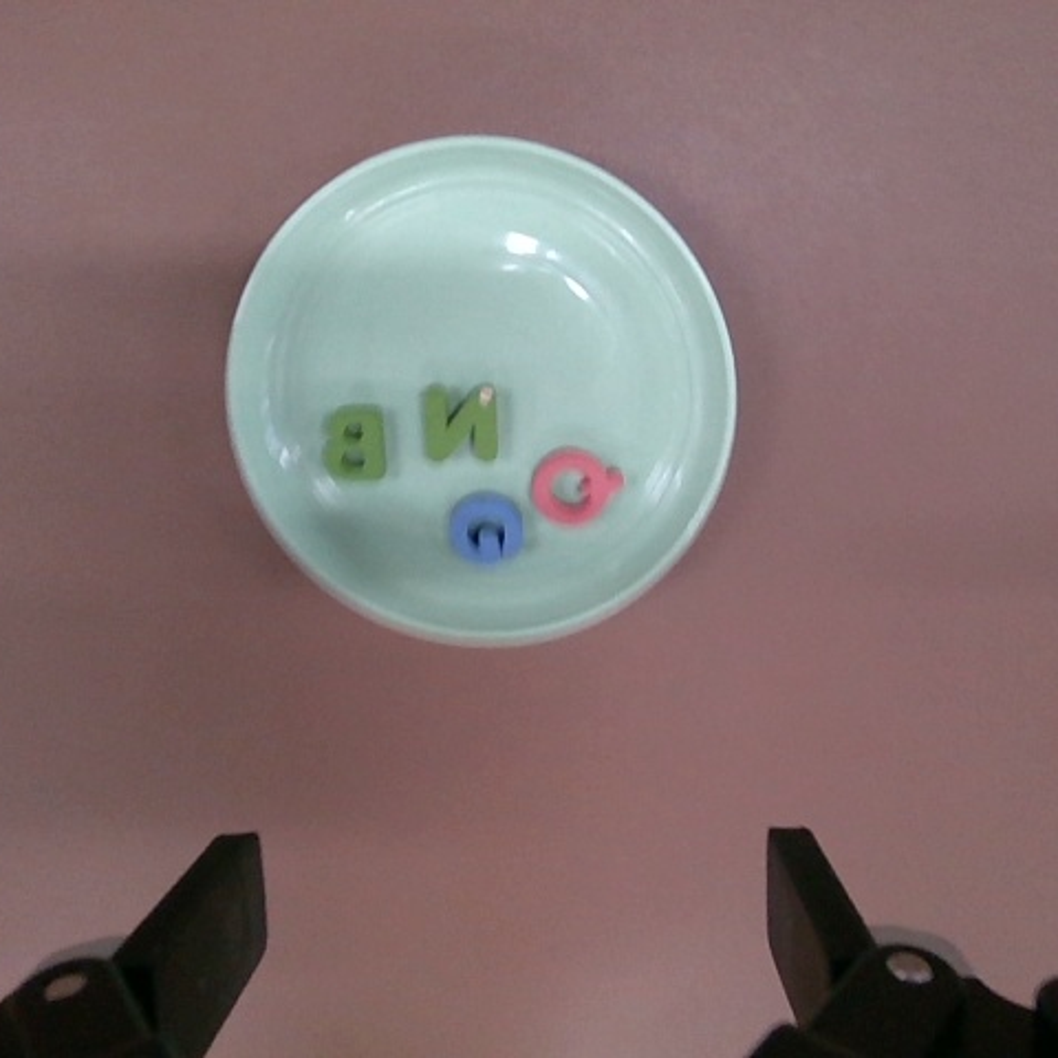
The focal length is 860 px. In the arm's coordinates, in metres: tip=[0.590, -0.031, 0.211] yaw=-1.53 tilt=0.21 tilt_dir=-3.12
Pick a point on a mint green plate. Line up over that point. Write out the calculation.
Mint green plate: pixel (499, 263)
Where the gripper would land: (541, 513)
Offset right in the picture ≈ -0.015 m
Offset up in the picture ≈ 0.104 m
Picture right, in the arm's axes = (cos(yaw), sin(yaw)) = (cos(-1.53), sin(-1.53)) = (0.041, -0.999)
Picture up, in the arm's axes = (-sin(yaw), cos(yaw)) = (0.999, 0.041)
Move = offset right * picture right + offset up * picture up = -0.015 * (0.041, -0.999) + 0.104 * (0.999, 0.041) = (0.103, 0.019) m
Goal = tip + move = (0.590, -0.031) + (0.103, 0.019) = (0.693, -0.012) m
Distance to move = sqrt(0.103^2 + 0.019^2) = 0.105 m
Already lined up (within 0.02 m)? 0.105 >= 0.02, so no
